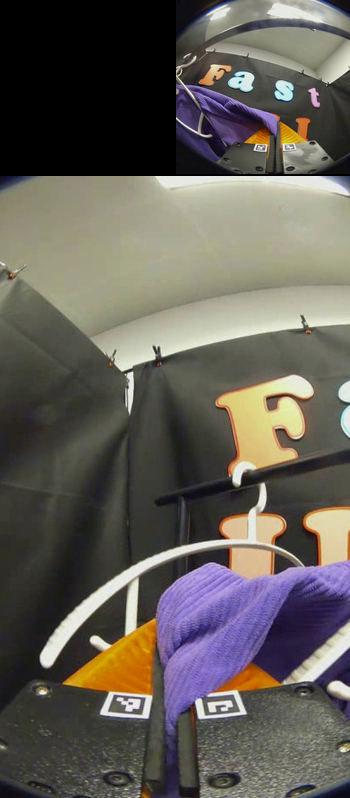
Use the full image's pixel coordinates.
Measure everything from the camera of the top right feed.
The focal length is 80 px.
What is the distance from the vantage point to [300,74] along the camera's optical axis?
2.883ft

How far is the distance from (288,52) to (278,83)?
1.157 m

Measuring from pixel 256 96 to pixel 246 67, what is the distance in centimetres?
37.6

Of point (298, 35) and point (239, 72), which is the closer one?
point (239, 72)

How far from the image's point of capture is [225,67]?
69.8 centimetres

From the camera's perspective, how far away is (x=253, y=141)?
7.6 centimetres

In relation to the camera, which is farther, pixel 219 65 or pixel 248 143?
pixel 219 65

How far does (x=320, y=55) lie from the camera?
126.4 centimetres

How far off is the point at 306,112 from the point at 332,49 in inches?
66.32

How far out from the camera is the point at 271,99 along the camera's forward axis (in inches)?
24.88

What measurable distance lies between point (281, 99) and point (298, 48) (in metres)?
1.342

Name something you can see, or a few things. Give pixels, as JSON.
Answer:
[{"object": "rail", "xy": [288, 23]}]

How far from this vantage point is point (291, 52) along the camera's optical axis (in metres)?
1.460

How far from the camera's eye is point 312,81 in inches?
32.88

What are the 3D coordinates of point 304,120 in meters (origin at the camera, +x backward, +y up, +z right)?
(-0.544, -0.333, 0.346)

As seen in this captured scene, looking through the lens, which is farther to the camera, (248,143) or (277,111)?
(277,111)

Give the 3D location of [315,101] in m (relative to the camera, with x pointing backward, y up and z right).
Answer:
(-0.676, -0.170, 0.545)

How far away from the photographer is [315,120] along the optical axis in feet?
1.834
